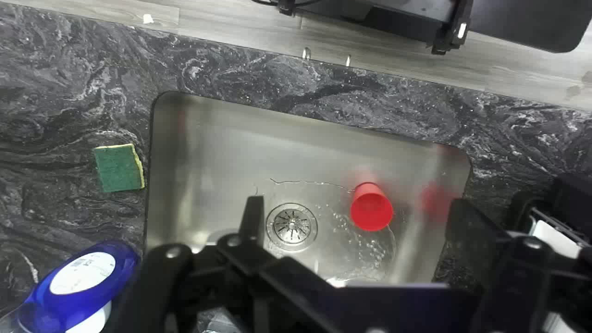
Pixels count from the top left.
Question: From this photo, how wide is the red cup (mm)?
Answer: Approx. 79 mm.

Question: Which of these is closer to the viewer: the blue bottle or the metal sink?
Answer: The blue bottle.

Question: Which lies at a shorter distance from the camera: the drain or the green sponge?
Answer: The green sponge.

